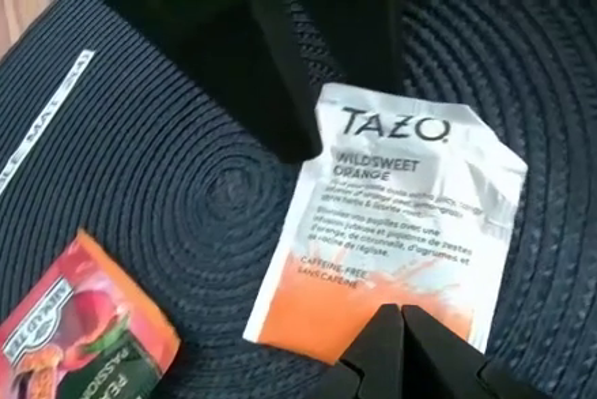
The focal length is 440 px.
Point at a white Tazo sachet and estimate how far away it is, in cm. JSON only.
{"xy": [400, 222], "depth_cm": 11.9}
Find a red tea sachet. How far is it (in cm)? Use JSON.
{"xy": [71, 392], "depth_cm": 13.8}
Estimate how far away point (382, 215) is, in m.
0.121
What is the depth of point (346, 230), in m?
0.124
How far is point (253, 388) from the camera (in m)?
0.126
